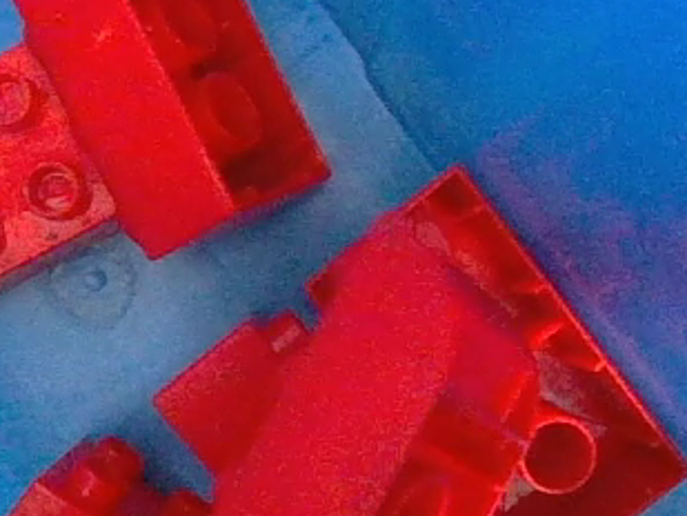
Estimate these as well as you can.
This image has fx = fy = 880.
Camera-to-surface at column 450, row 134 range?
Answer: approximately 139 mm
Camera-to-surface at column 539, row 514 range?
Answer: approximately 144 mm
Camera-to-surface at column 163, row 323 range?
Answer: approximately 160 mm
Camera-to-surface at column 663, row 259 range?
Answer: approximately 98 mm
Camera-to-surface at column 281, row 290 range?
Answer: approximately 160 mm
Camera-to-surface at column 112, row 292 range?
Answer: approximately 159 mm
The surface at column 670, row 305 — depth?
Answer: approximately 104 mm
